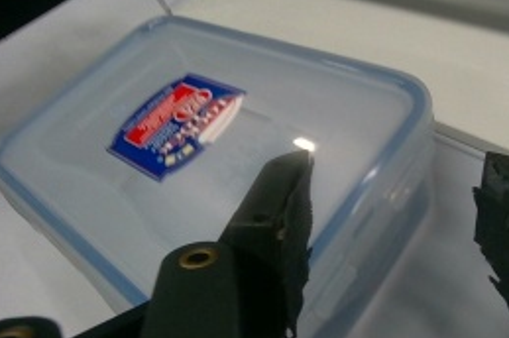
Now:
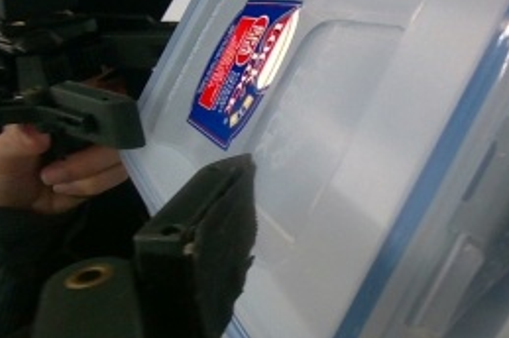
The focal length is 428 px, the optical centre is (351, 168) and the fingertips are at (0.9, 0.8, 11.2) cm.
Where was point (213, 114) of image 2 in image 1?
[143, 152]
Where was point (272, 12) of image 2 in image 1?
[214, 90]
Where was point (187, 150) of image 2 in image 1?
[107, 176]
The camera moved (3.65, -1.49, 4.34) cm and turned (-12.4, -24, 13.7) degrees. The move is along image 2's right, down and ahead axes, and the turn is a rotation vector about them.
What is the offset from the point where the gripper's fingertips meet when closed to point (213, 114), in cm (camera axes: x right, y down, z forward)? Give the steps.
Same point in image 1: (143, 152)
Lens distortion: small
Corrected for the turn = (143, 152) rotated by (12.4, 24, -13.7) degrees = (325, 89)
Shift in x = 325 - 213 = 112 px
Pixels from centre = 325 - 351 = -26 px
Depth = (focal length * move right - pixels from centre * move ahead) / shift = (428 * 3.65 - (-26) * 4.34) / 112 = (1562.2 - (-112.84)) / 112 = 1675.04 / 112 = 15.0 cm
Right of the camera = (x - centre x) * depth / focal length = (213 - 351) * 15.0 / 428 = -4.8 cm
Down from the camera = (y - centre y) * depth / focal length = (114 - 168) * 15.0 / 428 = -1.9 cm
Offset = (right, down, depth) - fingertips = (-4.8, -1.9, 15.0) - (0.9, 0.8, 11.2) = (-5.7, -2.7, 3.8) cm
Between the fingers? no
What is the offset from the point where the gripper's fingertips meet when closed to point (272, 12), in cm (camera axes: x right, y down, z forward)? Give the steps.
Same point in image 1: (214, 90)
Lens distortion: small
Corrected for the turn = (214, 90) rotated by (12.4, 24, -13.7) degrees = (369, 10)
Shift in x = 369 - 272 = 97 px
Pixels from centre = 369 - 351 = 18 px
Depth = (focal length * move right - pixels from centre * move ahead) / shift = (428 * 3.65 - 18 * 4.34) / 97 = (1562.2 - 78.12) / 97 = 1484.08 / 97 = 15.3 cm
Right of the camera = (x - centre x) * depth / focal length = (272 - 351) * 15.3 / 428 = -2.8 cm
Down from the camera = (y - centre y) * depth / focal length = (12 - 168) * 15.3 / 428 = -5.6 cm
Offset = (right, down, depth) - fingertips = (-2.8, -5.6, 15.3) - (0.9, 0.8, 11.2) = (-3.7, -6.4, 4.1) cm
Between the fingers? no
